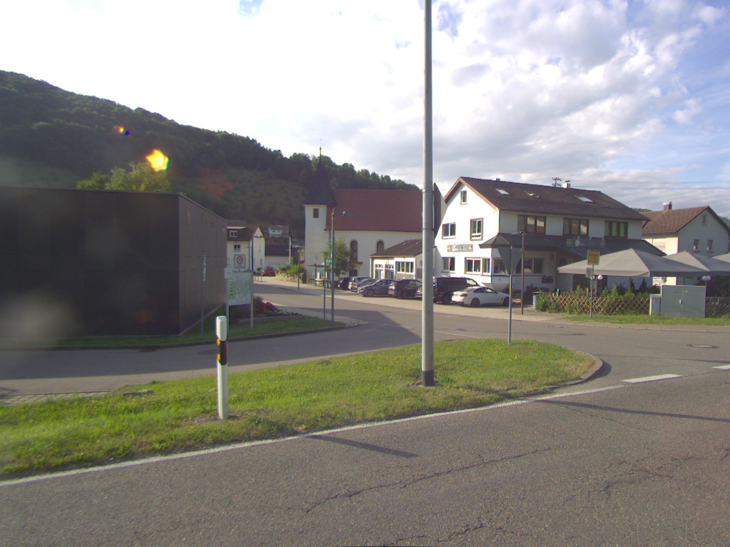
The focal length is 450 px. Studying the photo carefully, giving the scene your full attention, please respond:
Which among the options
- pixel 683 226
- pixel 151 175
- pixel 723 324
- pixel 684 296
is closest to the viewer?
pixel 723 324

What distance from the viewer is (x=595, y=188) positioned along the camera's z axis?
44293 millimetres

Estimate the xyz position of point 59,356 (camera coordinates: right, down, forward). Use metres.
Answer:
(-9.07, 2.37, 13.89)

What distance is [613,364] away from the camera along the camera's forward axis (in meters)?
8.38

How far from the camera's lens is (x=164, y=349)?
49.1 feet

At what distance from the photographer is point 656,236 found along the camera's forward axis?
46899 mm

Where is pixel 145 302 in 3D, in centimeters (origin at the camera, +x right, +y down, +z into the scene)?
(-897, 116, 1894)

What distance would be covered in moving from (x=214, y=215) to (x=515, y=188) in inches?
980

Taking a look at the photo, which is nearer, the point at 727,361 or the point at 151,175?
the point at 727,361

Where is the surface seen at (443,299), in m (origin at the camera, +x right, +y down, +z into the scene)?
(5.84, 1.88, 32.96)

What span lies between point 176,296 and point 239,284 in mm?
2795

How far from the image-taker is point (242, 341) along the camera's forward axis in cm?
1605

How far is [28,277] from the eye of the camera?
18.2 metres

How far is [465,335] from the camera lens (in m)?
13.0

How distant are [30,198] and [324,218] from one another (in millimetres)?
50713

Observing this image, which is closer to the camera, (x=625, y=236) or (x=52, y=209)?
(x=52, y=209)

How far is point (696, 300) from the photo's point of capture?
69.1 feet

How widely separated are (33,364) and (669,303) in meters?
25.9

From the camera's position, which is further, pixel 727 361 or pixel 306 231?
pixel 306 231

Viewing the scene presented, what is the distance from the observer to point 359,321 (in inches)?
770

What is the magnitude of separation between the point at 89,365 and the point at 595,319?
1953 cm

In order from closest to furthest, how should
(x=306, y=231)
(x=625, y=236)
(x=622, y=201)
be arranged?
(x=625, y=236) → (x=622, y=201) → (x=306, y=231)

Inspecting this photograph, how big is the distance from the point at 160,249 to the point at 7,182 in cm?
584
